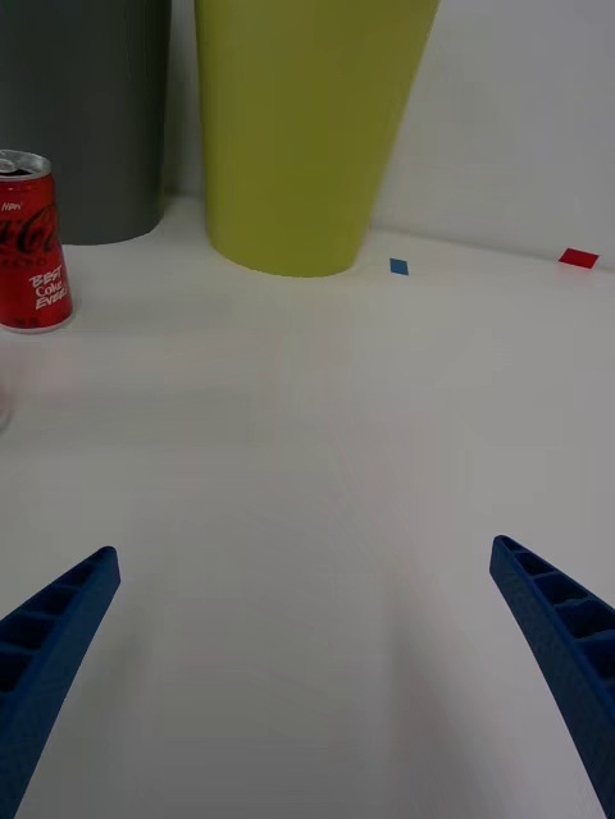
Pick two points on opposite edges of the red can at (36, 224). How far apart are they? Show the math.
Real size ~ 10.9 cm
Edges: (36, 155), (36, 329)
Size in pixels = 329 - 155 = 174 px
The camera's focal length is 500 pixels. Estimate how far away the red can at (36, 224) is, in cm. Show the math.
Depth = focal length * real size / size in pixels = 500 * 10.9 / 174 = 31.3 cm
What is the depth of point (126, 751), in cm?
17.3
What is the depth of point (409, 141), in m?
0.55
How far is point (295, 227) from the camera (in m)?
0.44
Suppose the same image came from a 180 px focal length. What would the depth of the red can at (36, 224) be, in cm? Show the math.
Depth = focal length * real size / size in pixels = 180 * 10.9 / 174 = 11.3 cm
